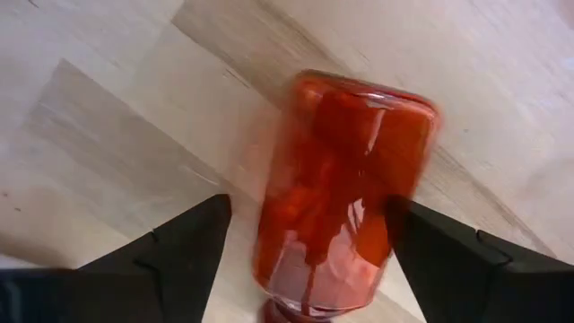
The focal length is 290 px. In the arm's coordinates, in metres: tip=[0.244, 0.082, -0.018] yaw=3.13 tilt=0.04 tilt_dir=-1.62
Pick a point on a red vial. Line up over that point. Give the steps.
Red vial: at (345, 194)
Spot straight below the gripper: (315, 211)
Offset right in the picture ~ 0.008 m
Offset up in the picture ~ 0.014 m
Picture right, in the arm's axes = (cos(yaw), sin(yaw)) = (cos(3.13), sin(3.13)) = (-1.000, 0.012)
Picture up, in the arm's axes = (-sin(yaw), cos(yaw)) = (-0.012, -1.000)
Move = offset right * picture right + offset up * picture up = 0.008 * (-1.000, 0.012) + 0.014 * (-0.012, -1.000) = (-0.008, -0.014) m
Goal = tip + move = (0.244, 0.082) + (-0.008, -0.014) = (0.236, 0.068) m
Length of the move = sqrt((-0.008)**2 + (-0.014)**2) = 0.016 m
Lined up before moving (within 0.02 m)? 0.016 < 0.02, so yes
